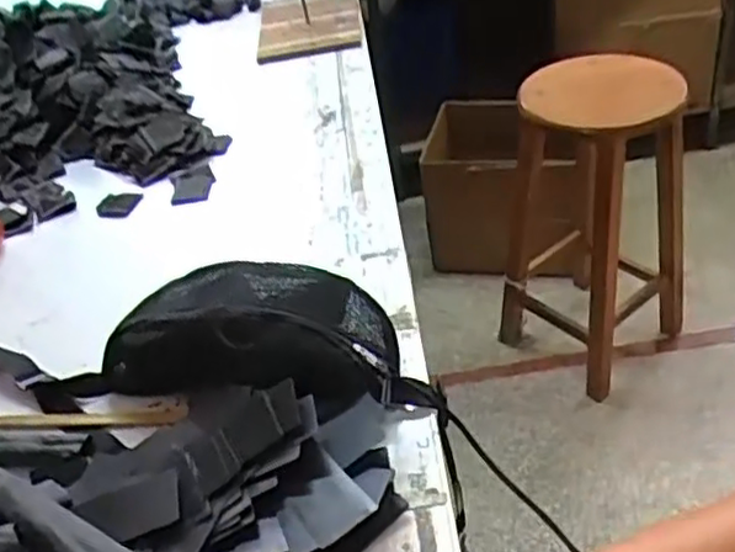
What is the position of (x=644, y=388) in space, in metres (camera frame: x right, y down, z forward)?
(0.581, 0.236, 1.632)

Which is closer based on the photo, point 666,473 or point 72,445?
point 72,445

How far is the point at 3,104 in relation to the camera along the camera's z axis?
1165 millimetres

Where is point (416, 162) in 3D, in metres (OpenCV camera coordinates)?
(0.136, -0.314, 2.146)

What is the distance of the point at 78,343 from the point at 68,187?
341mm

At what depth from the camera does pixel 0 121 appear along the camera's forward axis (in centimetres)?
114.6

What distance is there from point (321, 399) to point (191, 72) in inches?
31.45

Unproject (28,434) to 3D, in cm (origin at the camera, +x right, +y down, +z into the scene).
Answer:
(-30.5, 14.2, 70.0)

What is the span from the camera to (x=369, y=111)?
1112 mm

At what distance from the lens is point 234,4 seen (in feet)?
4.686

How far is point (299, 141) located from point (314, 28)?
0.342 meters

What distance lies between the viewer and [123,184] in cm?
103.6

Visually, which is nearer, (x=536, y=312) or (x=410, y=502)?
(x=410, y=502)

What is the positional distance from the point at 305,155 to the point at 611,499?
900 millimetres

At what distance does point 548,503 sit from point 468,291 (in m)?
0.626

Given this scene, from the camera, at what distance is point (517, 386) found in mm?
1692

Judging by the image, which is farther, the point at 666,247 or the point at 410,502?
the point at 666,247

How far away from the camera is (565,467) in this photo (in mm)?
1538

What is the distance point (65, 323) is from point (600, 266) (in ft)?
3.515

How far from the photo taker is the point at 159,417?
709 mm

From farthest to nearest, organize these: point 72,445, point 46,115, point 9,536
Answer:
1. point 46,115
2. point 72,445
3. point 9,536

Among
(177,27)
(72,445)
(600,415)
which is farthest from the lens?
(600,415)

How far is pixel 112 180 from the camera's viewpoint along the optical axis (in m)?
1.050
